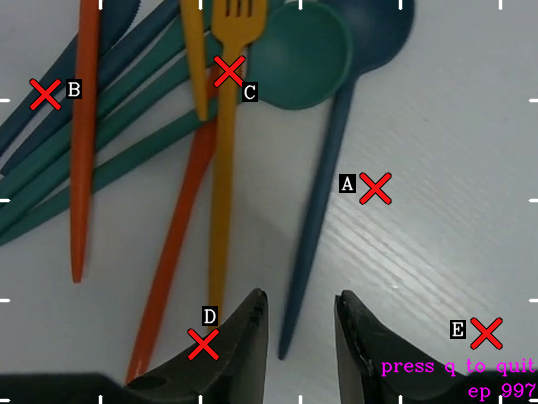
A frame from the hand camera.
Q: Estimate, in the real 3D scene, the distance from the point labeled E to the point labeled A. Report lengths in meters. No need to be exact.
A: I get 0.09 m.
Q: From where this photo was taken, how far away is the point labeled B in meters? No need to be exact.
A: About 0.19 m from the camera.
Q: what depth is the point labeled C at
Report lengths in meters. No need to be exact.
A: Roughly 0.18 m.
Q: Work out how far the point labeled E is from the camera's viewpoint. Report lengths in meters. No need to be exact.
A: It's about 0.20 m away.
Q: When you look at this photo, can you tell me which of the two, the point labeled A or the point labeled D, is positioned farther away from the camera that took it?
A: The point labeled A, I'd say.
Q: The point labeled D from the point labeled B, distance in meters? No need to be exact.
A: Looks like 0.15 m.
